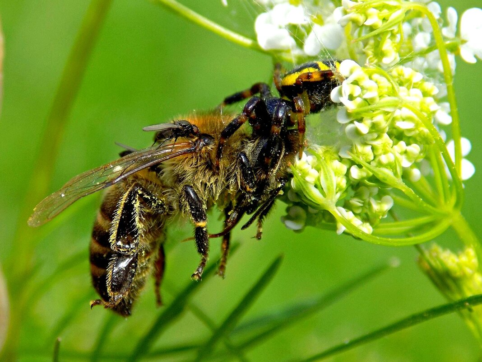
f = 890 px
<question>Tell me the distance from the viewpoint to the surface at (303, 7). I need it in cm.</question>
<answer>4.6 centimetres.</answer>
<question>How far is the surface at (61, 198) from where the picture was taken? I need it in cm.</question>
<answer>4.7 centimetres.</answer>
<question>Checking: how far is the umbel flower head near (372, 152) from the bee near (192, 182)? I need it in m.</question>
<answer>0.011 metres.</answer>
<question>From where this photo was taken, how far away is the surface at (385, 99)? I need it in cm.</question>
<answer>4.1 centimetres.</answer>
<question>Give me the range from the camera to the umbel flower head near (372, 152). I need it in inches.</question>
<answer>1.6 inches.</answer>
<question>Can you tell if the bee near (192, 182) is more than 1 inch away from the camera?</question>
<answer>Yes.</answer>
